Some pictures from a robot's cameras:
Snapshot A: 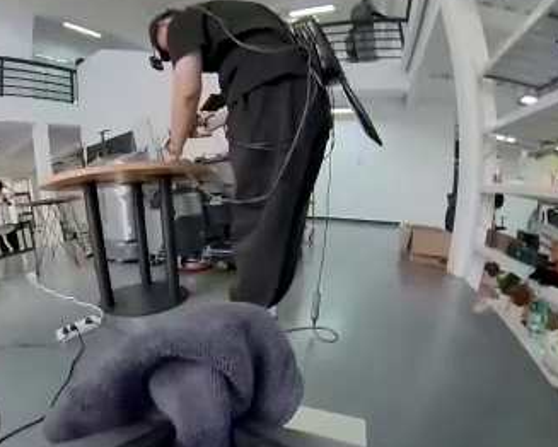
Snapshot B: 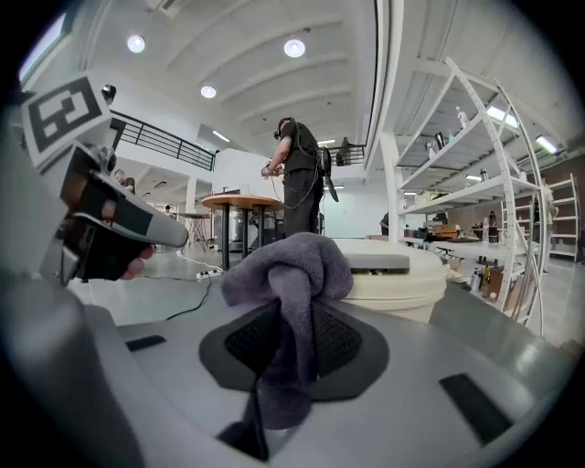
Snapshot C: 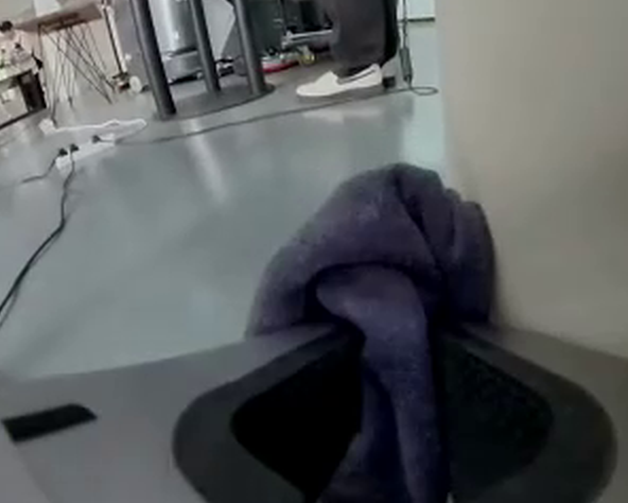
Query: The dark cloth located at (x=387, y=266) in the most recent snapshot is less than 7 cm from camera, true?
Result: No.
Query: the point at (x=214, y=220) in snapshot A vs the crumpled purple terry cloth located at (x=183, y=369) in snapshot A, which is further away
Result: The point at (x=214, y=220) in snapshot A lies farther out.
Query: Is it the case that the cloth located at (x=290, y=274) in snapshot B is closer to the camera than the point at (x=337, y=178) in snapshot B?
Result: Yes.
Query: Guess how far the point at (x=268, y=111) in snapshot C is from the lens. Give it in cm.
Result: Looks like 104.7 cm.
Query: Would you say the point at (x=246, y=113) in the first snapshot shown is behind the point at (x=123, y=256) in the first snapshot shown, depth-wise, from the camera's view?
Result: No.
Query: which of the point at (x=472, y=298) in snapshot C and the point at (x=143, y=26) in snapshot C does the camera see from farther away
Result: The point at (x=143, y=26) in snapshot C.
